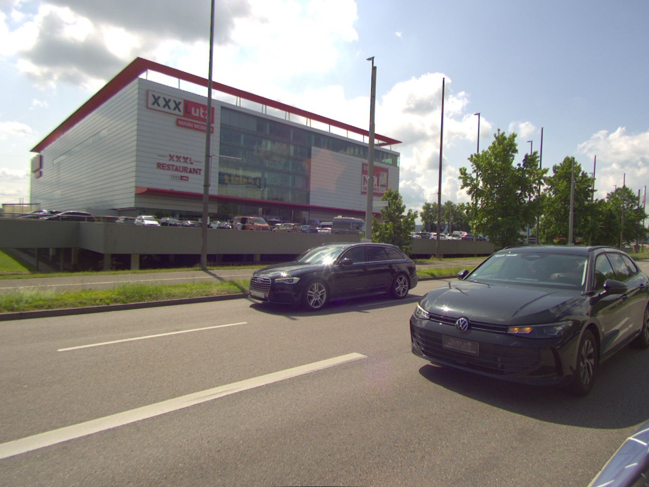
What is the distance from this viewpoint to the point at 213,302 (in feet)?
31.1

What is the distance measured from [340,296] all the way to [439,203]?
18.2 meters

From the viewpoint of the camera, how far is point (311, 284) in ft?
28.1

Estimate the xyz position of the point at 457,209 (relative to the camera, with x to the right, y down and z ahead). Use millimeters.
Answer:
(11475, -2824, 34879)

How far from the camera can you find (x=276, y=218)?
253 feet

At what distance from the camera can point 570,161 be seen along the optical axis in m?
44.7

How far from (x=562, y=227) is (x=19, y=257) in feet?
175

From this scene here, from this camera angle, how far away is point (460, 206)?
34511 millimetres

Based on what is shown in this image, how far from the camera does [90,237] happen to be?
18613mm

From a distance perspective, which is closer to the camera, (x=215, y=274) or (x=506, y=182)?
(x=215, y=274)

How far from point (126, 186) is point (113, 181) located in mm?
7218

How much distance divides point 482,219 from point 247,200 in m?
50.9

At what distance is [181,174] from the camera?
7351 cm

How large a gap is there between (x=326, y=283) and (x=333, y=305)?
2.40 feet

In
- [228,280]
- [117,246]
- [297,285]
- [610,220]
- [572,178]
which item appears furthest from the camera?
[610,220]

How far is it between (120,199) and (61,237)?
5916cm

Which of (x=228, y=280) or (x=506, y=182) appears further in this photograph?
(x=506, y=182)

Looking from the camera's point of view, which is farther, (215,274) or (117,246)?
(117,246)

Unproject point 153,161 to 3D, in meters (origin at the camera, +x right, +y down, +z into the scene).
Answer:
(-29.87, -13.73, 69.83)

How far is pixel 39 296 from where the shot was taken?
8296 millimetres

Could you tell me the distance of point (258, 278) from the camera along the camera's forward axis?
895 cm

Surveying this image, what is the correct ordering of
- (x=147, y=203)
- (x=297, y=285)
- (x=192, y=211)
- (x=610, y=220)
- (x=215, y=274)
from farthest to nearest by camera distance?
(x=192, y=211)
(x=147, y=203)
(x=610, y=220)
(x=215, y=274)
(x=297, y=285)

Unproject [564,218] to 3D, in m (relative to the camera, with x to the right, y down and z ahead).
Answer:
(26.25, -2.69, 44.50)
